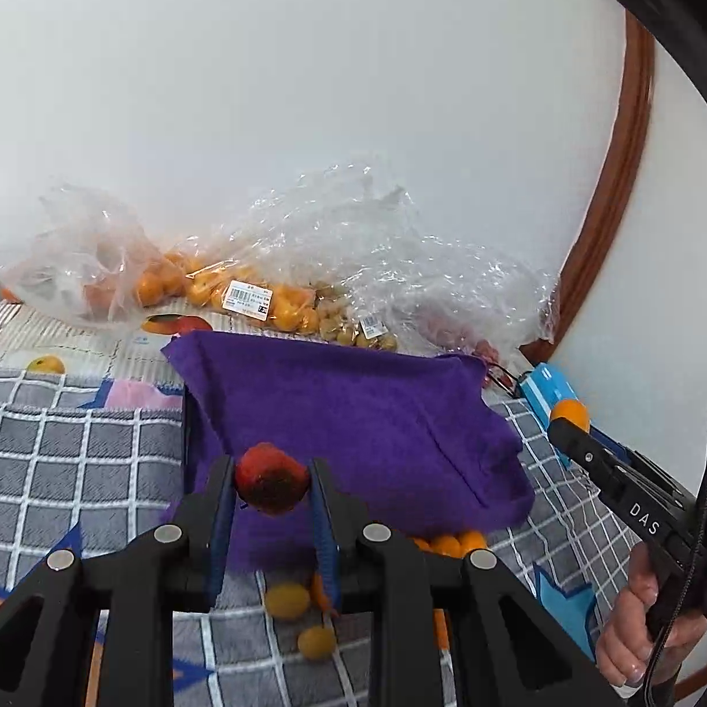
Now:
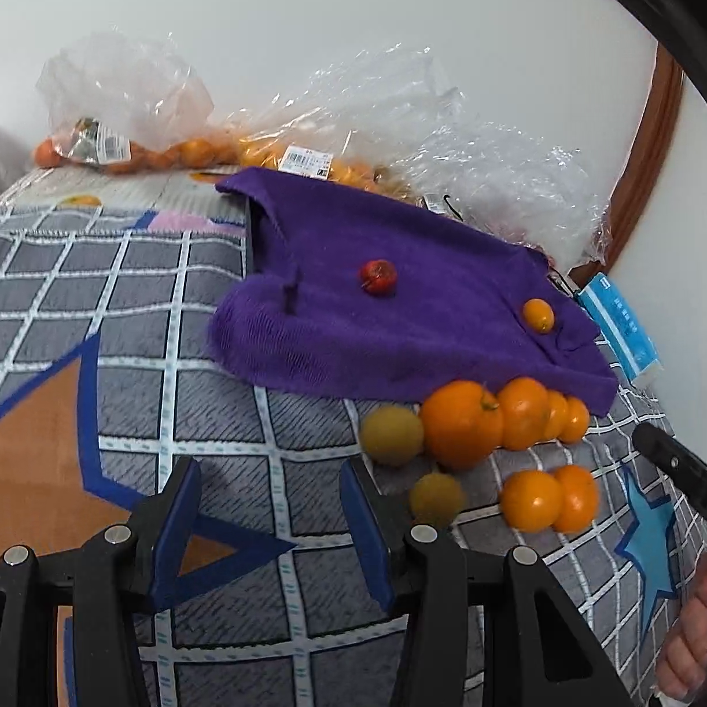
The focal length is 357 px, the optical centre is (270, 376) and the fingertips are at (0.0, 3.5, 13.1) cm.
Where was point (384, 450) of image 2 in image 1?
[281, 611]
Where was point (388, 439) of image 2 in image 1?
[282, 607]
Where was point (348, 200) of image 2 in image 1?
[280, 354]
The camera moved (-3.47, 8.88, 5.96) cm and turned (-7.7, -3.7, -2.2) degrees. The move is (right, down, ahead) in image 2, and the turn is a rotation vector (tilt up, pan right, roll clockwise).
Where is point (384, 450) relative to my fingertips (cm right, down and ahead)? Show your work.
In image 1: (281, 611)
Lens distortion: too large to triangulate
Depth by eye ~ 14.0 cm
Right of the camera ~ 4.7 cm
Down from the camera ~ 3.1 cm
Offset = (right, down, depth) - fingertips = (4.7, 3.1, 14.0) - (0.0, 3.5, 13.1) = (4.7, -0.4, 0.9) cm
Is that point where the fingertips would close? maybe
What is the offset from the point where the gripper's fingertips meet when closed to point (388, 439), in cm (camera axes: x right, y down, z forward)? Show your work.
In image 1: (282, 607)
Lens distortion: too large to triangulate
Depth by eye ~ 14.0 cm
Right of the camera ~ 4.9 cm
Down from the camera ~ 2.6 cm
Offset = (right, down, depth) - fingertips = (4.9, 2.6, 14.0) - (0.0, 3.5, 13.1) = (4.9, -0.9, 0.9) cm
Is that point where the fingertips would close? maybe
